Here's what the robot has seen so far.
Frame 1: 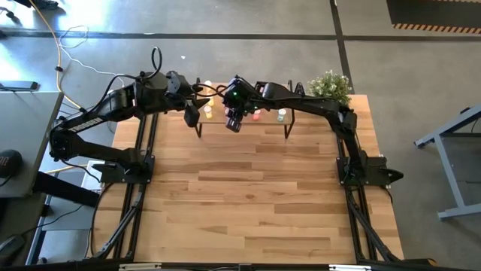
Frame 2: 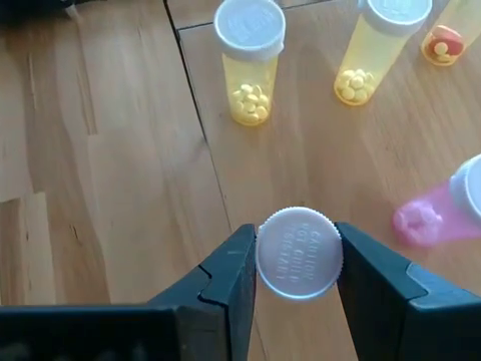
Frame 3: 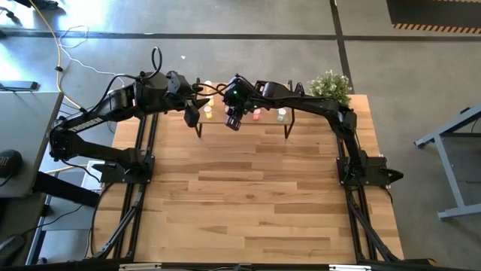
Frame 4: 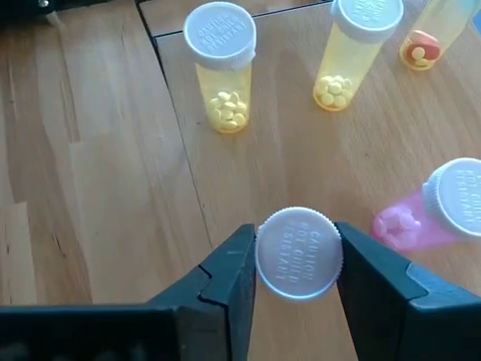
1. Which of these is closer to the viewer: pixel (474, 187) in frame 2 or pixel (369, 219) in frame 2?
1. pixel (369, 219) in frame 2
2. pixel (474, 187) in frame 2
2
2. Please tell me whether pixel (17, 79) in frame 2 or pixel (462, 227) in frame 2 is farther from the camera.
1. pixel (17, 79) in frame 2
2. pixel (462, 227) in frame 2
1
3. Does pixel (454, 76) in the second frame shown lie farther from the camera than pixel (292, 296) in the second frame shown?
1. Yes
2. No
1
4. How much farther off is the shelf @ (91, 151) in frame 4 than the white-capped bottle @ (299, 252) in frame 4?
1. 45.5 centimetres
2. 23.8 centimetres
2
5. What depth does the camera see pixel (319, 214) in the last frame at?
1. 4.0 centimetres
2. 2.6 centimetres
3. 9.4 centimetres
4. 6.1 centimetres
3
